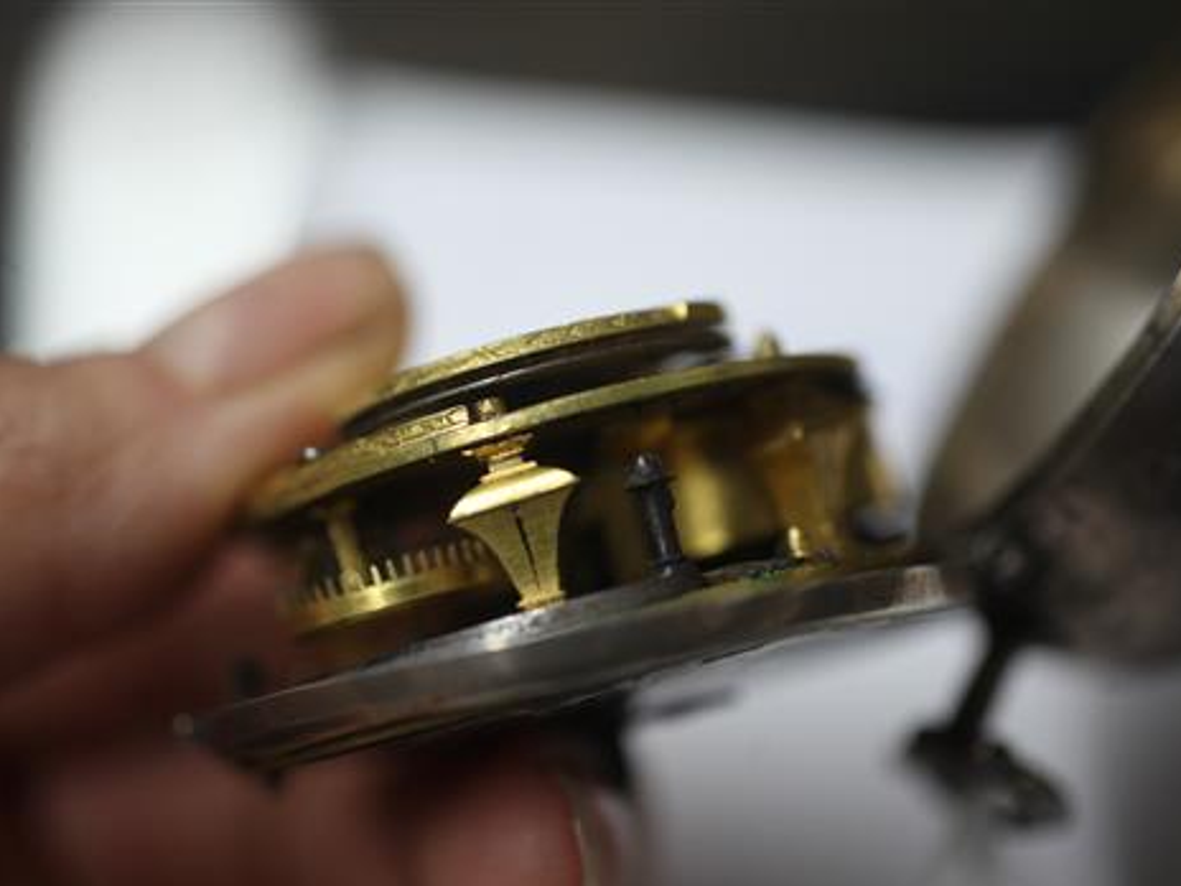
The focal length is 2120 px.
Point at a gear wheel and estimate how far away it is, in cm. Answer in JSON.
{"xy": [395, 584], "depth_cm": 11.2}
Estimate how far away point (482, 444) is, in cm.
10.5
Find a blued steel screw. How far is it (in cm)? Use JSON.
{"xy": [657, 513], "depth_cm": 10.6}
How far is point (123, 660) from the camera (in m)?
0.168
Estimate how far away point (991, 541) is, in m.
0.131
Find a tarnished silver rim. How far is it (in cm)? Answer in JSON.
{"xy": [568, 658], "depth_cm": 10.1}
